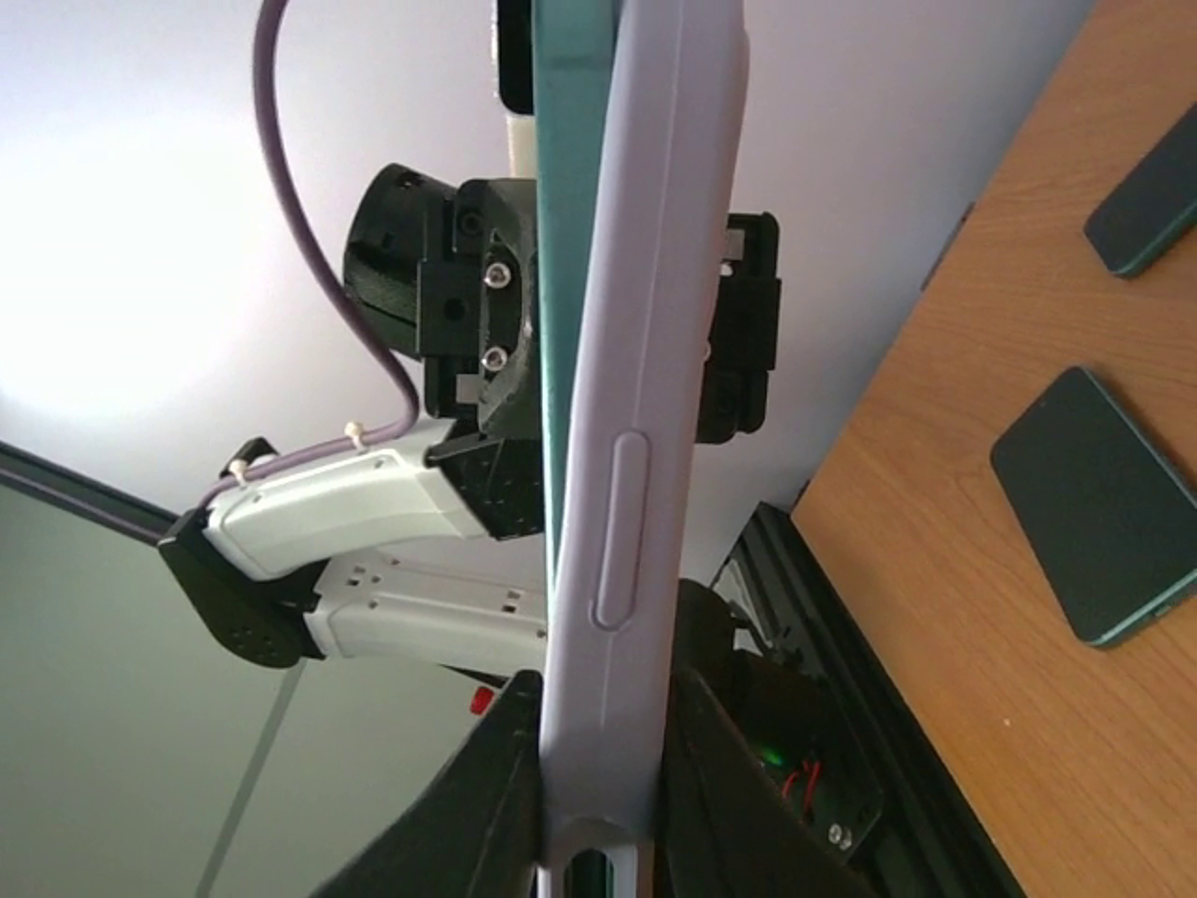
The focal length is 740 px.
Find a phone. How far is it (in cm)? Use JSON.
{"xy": [1104, 506], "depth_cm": 32.6}
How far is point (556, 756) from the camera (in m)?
0.073
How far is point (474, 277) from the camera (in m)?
0.211
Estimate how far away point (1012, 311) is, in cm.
47.5
